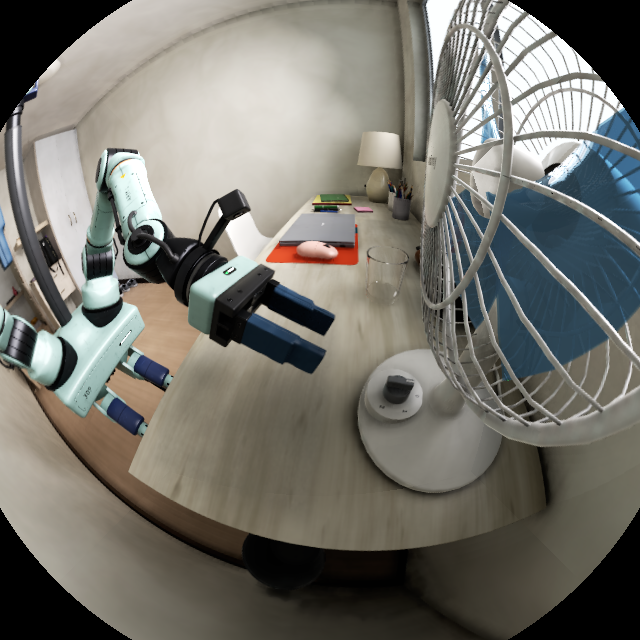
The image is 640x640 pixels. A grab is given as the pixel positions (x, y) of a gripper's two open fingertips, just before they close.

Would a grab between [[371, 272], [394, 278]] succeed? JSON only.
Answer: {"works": false, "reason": "too_narrow"}

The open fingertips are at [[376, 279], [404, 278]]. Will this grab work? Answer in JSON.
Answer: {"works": false, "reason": "finger_hits_object"}

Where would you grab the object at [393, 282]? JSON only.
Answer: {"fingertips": [[360, 272], [409, 280]]}

